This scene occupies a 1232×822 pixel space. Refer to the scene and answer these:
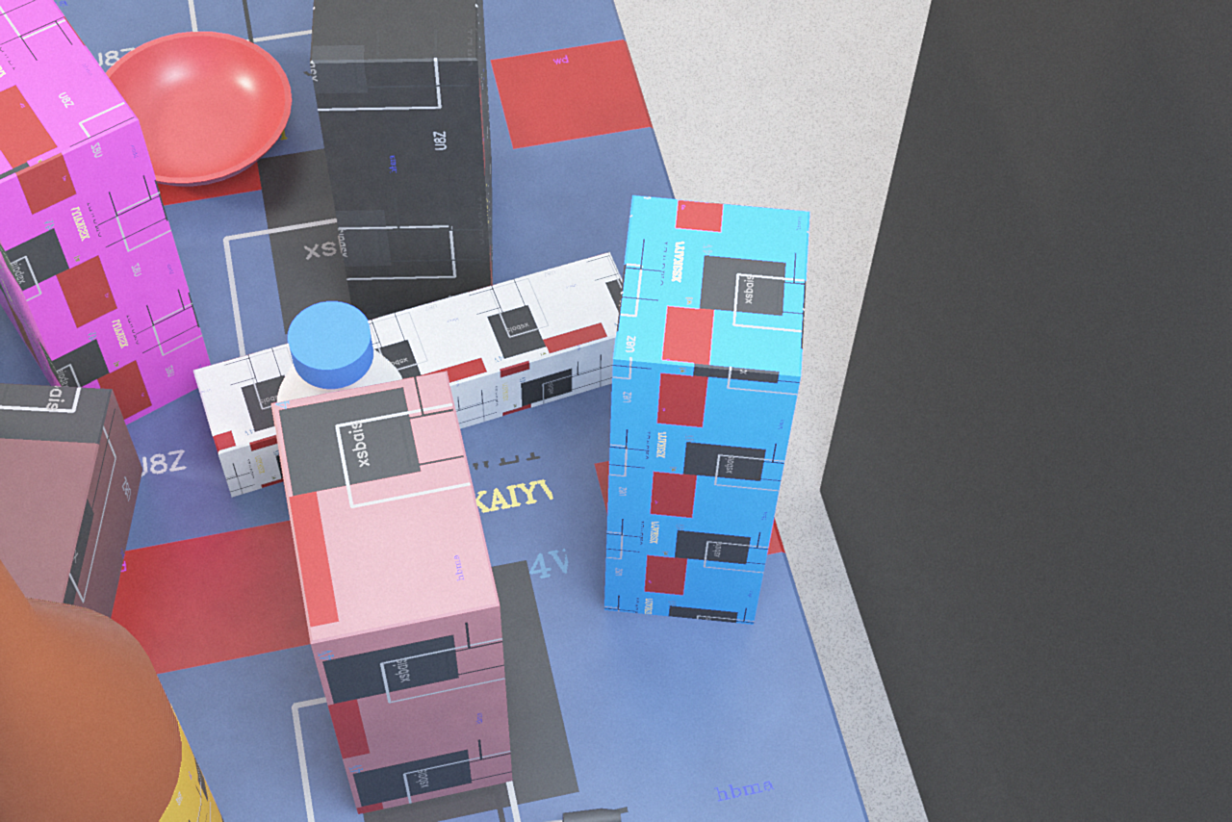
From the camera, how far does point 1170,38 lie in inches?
32.87

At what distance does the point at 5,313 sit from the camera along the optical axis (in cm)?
84.9

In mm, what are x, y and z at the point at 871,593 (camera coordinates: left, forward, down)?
(-211, 1531, 150)

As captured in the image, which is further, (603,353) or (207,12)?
(207,12)

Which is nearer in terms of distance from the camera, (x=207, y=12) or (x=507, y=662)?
(x=507, y=662)

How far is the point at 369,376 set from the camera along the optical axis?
687 millimetres

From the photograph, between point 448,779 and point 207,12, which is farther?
point 207,12

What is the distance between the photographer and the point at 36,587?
703mm

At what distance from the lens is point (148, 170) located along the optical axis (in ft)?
2.320

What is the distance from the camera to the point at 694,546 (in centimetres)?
72.0

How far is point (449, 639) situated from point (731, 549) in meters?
0.146

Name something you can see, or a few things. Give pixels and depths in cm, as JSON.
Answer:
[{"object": "box", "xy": [406, 146], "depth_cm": 75.4}]

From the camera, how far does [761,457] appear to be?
659mm

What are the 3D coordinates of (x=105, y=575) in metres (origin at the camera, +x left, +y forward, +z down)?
(0.208, 0.756, 0.067)

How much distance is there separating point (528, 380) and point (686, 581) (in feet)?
0.401

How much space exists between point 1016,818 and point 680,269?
0.746m

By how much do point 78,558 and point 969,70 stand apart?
615 mm

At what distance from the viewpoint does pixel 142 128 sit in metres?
0.903
